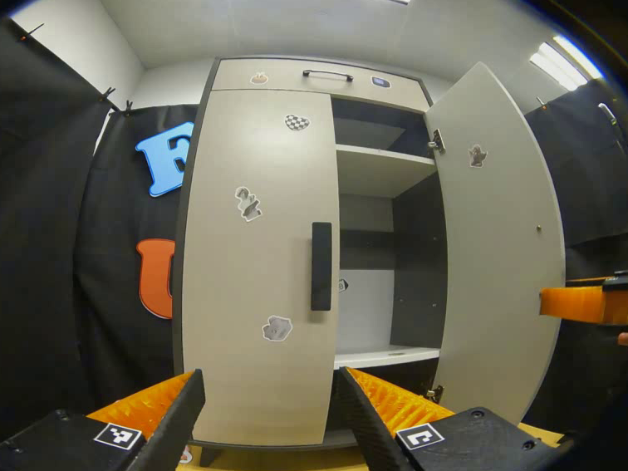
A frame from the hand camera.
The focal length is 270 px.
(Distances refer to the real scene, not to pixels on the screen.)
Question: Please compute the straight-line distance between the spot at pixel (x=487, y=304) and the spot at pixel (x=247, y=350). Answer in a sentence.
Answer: That's roughly 15.3 inches.

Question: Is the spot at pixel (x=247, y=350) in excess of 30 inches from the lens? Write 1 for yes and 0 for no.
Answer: 0

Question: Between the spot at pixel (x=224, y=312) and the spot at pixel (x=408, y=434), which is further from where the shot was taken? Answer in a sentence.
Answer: The spot at pixel (x=224, y=312) is further away.

